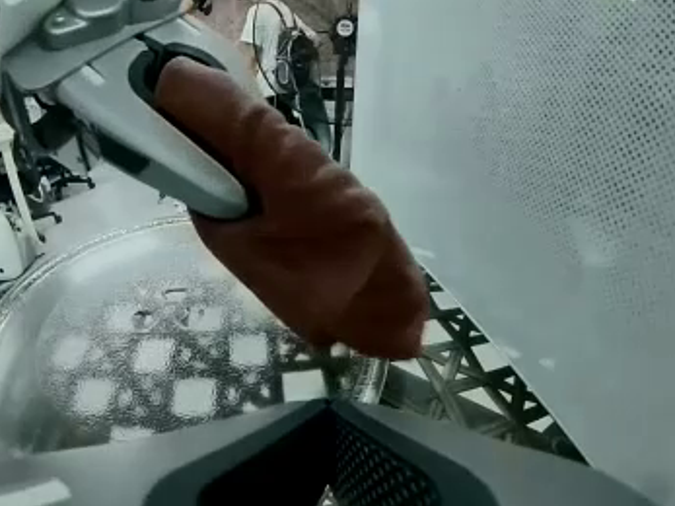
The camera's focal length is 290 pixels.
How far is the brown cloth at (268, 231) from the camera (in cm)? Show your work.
Real size ≈ 7.4 cm
Edges: (230, 270), (336, 164)
Apparent size = sqrt((336 - 230)^2 + (270 - 164)^2) = 150 px
Depth = focal length * real size / apparent size = 290 * 7.4 / 150 = 14.3 cm
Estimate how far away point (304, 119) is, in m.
1.859
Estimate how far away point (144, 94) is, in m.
0.106
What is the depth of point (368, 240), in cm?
12.9
